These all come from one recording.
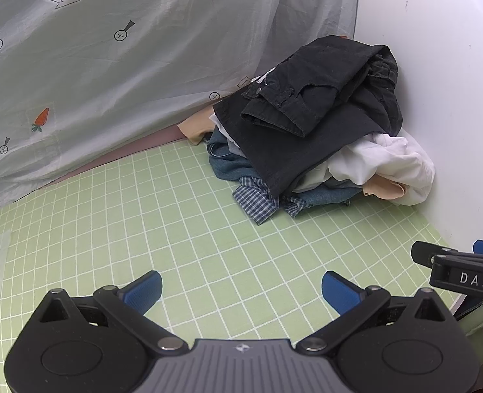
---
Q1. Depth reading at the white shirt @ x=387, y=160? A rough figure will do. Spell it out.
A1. Thirteen inches

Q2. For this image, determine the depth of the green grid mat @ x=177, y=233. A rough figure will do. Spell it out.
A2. Seventeen inches

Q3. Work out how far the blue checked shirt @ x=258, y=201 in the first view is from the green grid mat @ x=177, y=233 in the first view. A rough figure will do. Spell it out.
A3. Six inches

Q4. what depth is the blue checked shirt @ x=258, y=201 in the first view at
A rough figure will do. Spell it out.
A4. Eighteen inches

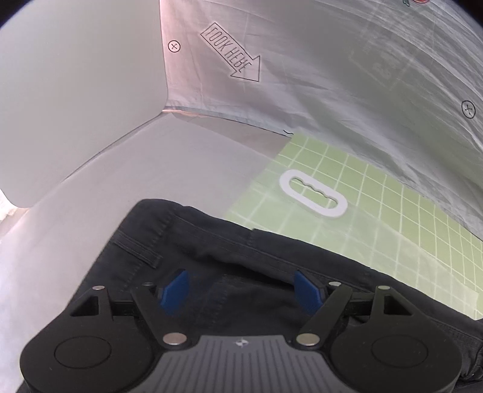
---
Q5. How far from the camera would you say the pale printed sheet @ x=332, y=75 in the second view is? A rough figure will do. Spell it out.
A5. Eleven inches

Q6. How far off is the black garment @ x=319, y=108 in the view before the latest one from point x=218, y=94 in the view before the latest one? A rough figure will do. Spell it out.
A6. Thirteen inches

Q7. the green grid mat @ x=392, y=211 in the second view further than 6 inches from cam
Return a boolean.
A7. True

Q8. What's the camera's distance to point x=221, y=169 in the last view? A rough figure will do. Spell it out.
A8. Thirteen inches

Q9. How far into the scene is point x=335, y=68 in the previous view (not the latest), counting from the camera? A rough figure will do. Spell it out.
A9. Fifteen inches

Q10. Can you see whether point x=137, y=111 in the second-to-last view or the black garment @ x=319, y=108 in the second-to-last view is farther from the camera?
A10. Point x=137, y=111 in the second-to-last view

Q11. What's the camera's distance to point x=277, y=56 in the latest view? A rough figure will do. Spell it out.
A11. Twelve inches

